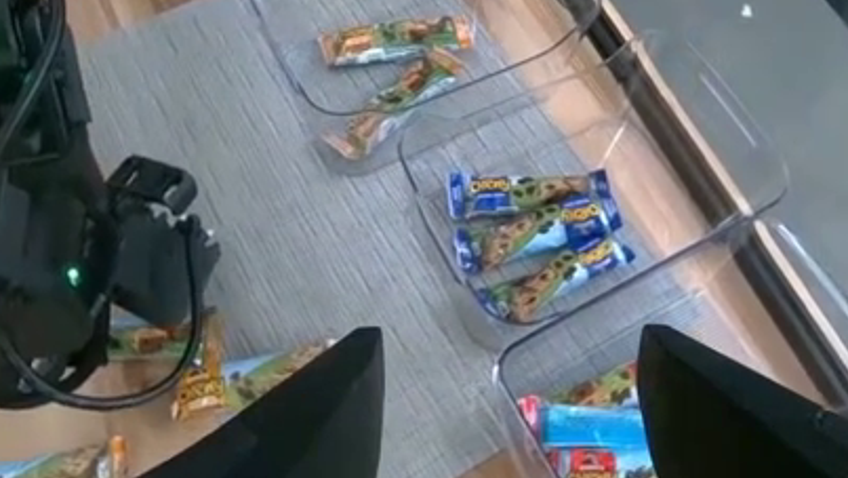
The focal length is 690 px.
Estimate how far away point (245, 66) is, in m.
0.63
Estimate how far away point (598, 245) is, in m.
0.56
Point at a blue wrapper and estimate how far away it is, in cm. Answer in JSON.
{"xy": [573, 222], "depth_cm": 55.8}
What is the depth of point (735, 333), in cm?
54.4
